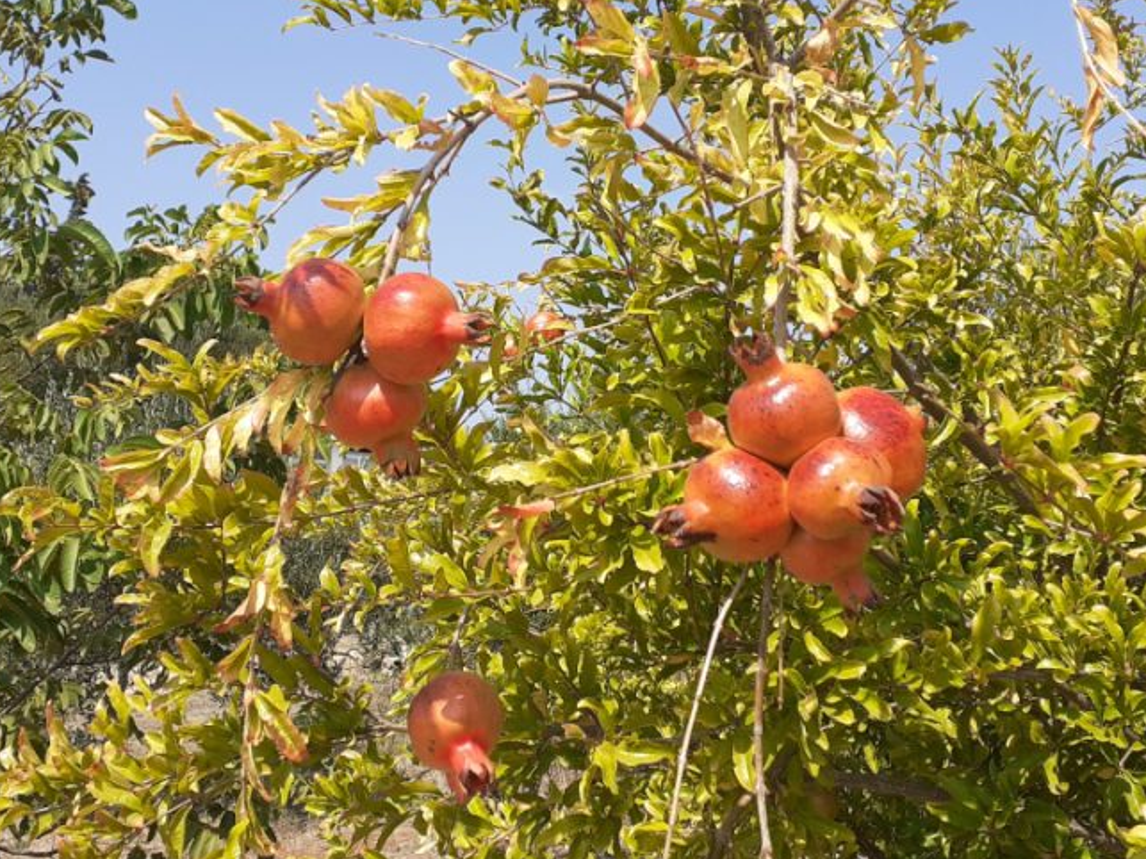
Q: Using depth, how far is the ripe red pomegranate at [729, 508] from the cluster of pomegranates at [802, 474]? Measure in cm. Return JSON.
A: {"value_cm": 5.7}
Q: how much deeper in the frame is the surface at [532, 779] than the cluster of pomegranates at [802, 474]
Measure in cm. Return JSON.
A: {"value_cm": 40.1}
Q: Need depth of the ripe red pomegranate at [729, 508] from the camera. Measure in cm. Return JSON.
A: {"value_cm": 100.0}
